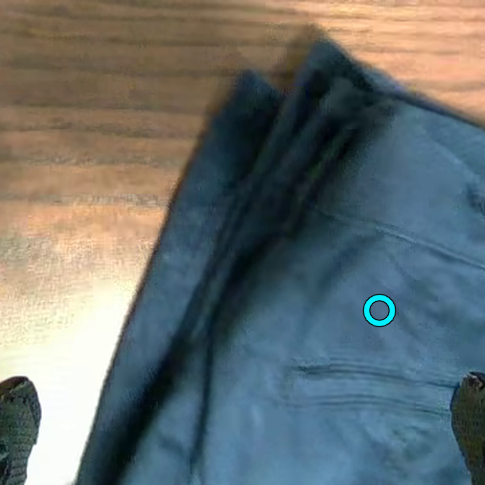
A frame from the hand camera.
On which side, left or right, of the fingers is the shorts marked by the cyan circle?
right
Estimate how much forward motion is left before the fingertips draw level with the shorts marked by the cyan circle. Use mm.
101
